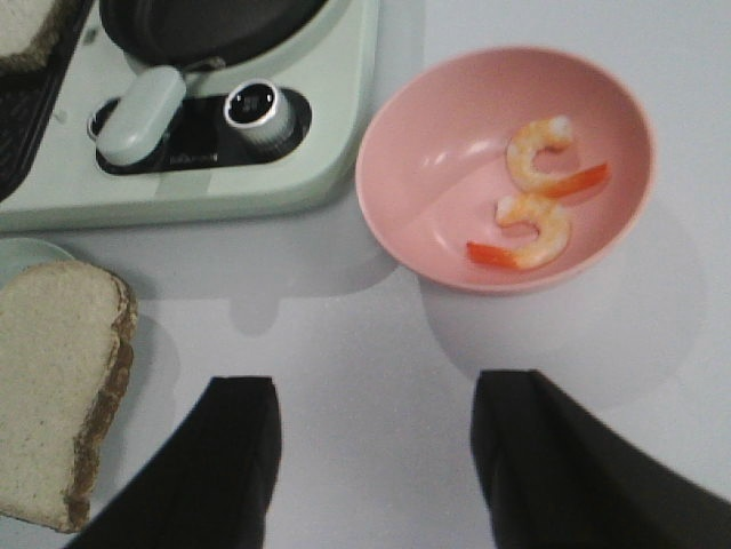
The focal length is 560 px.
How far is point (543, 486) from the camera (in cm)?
8.1
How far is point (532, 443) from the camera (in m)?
0.090
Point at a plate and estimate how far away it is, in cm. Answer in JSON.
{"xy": [18, 252], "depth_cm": 37.5}
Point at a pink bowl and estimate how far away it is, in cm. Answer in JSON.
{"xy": [432, 176], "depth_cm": 30.9}
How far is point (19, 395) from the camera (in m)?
0.306
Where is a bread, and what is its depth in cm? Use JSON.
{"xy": [66, 311], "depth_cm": 31.7}
